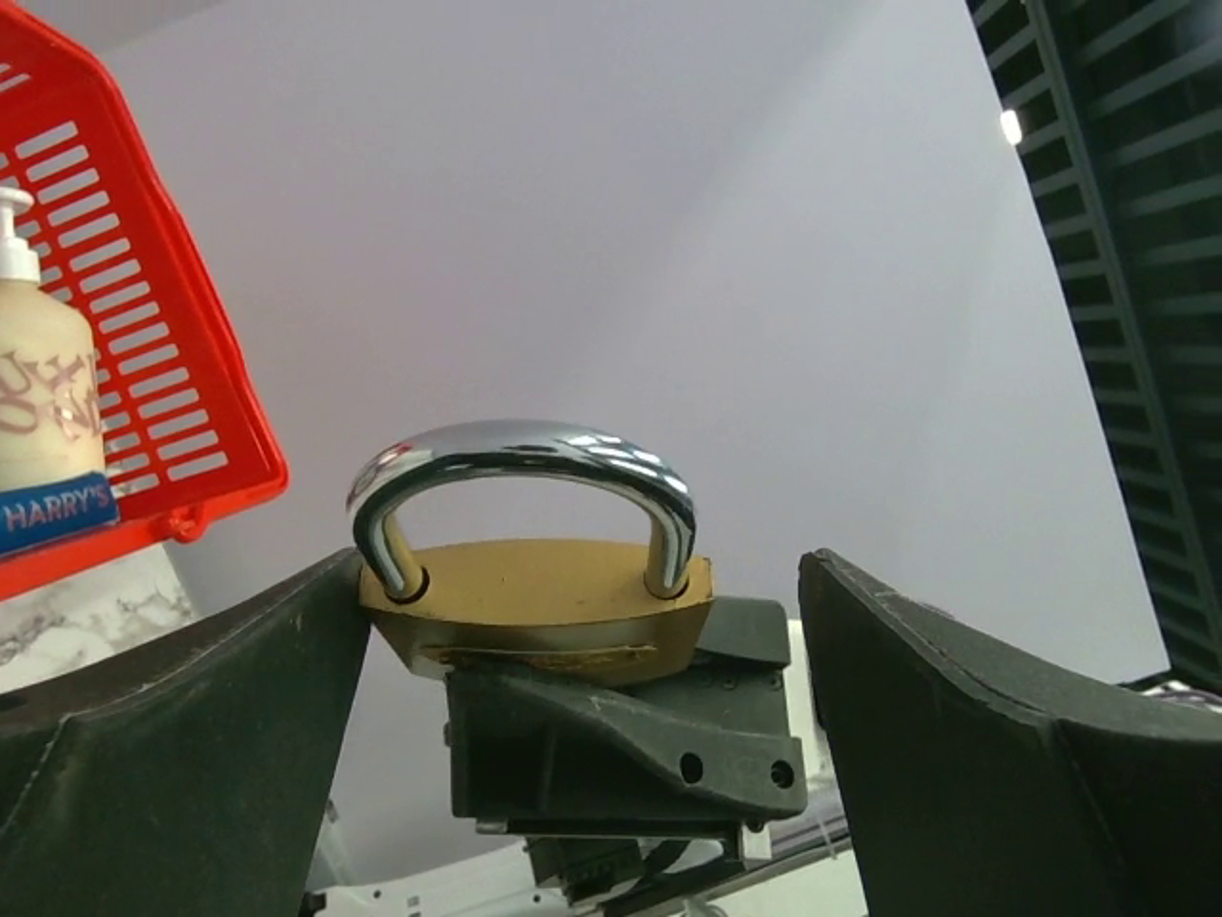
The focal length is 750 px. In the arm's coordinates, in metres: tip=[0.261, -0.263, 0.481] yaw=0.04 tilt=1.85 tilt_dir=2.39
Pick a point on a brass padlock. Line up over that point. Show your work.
Brass padlock: pixel (608, 612)
Spot straight below the gripper: (507, 593)
Gap right in the picture ≈ 0.012 m
Gap up in the picture ≈ 0.001 m
Picture right, in the arm's axes = (cos(yaw), sin(yaw)) = (cos(0.04), sin(0.04)) = (0.999, 0.040)
Picture up, in the arm's axes = (-sin(yaw), cos(yaw)) = (-0.040, 0.999)
Move = gap right · picture right + gap up · picture up = 0.012 · (0.999, 0.040) + 0.001 · (-0.040, 0.999) = (0.012, 0.001) m
Goal = tip + move = (0.261, -0.263) + (0.012, 0.001) = (0.273, -0.262) m
Length of the move = √(0.012² + 0.001²) = 0.012 m
Lined up before the move (within 0.02 m)? 0.012 < 0.02, so yes
